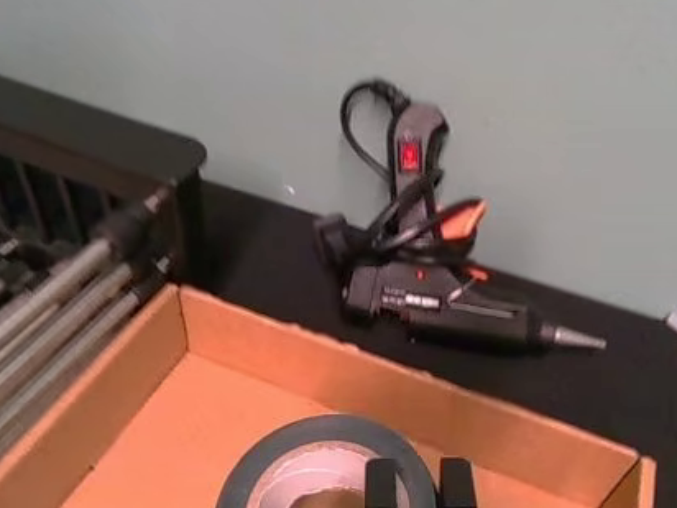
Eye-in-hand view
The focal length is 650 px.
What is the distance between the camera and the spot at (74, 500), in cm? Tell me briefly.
24.3 centimeters, roughly.
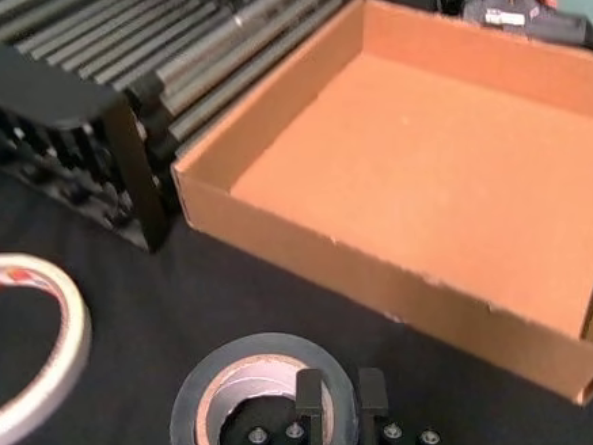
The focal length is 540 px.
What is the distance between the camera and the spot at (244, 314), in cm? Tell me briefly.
24.3 centimeters, roughly.
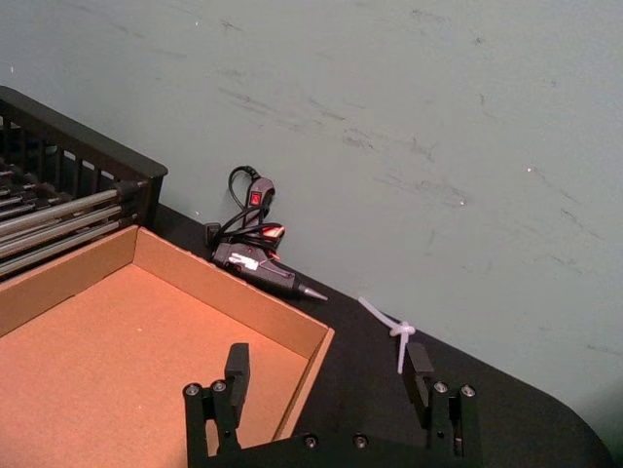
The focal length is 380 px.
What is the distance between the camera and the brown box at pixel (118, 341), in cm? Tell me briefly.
27.9 centimeters, roughly.
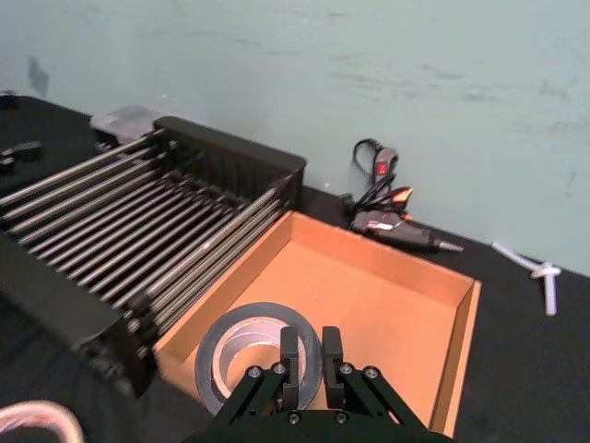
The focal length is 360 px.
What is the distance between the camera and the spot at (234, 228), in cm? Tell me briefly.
31.7 centimeters, roughly.
